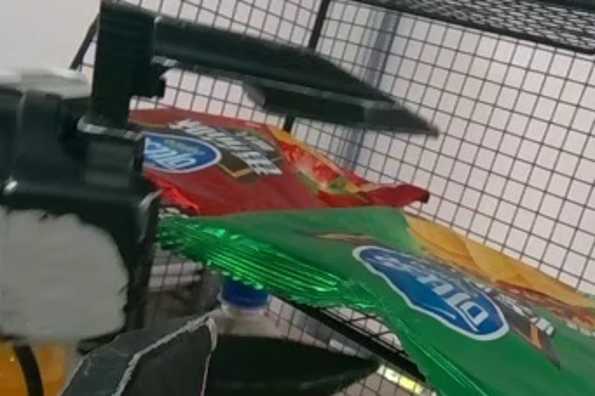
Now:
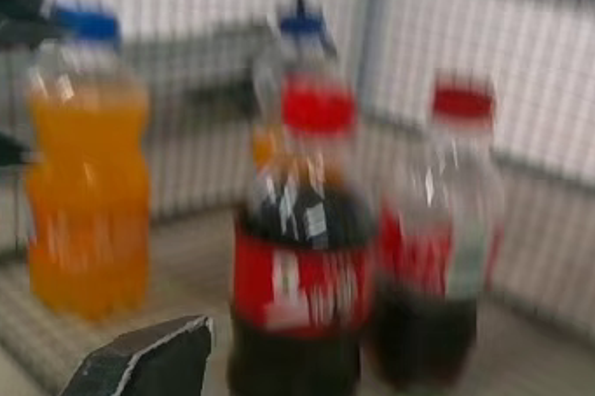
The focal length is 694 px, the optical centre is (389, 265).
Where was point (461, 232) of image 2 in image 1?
out of view
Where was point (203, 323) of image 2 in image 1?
on the gripper
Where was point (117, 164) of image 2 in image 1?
out of view
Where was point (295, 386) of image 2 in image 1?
out of view
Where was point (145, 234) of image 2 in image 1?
out of view
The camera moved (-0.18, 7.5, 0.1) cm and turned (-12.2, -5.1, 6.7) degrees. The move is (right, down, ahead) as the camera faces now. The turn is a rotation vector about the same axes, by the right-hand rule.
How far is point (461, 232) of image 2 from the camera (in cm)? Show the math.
Same point in image 1: out of view, so can't triangulate
Estimated depth: about 31.2 cm
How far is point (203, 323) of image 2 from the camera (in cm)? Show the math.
Same point in image 1: it moves with the camera, so can't triangulate
Estimated depth: about 9.5 cm
